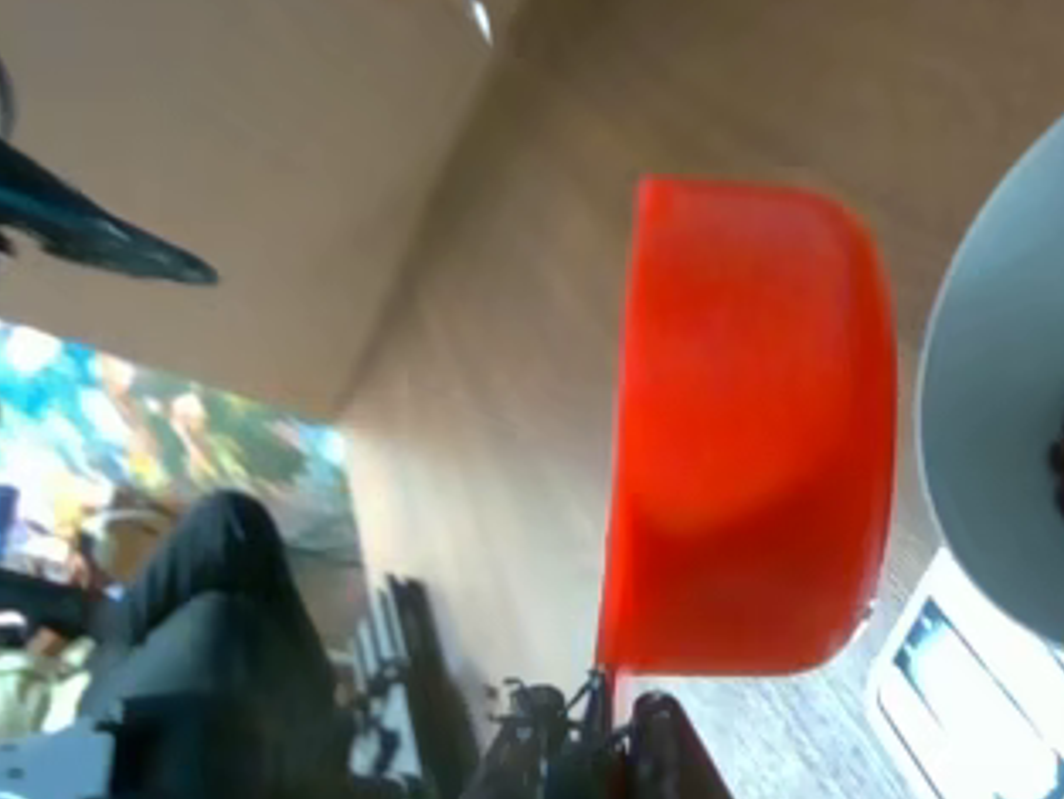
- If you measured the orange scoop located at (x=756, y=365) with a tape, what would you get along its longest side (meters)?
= 0.048
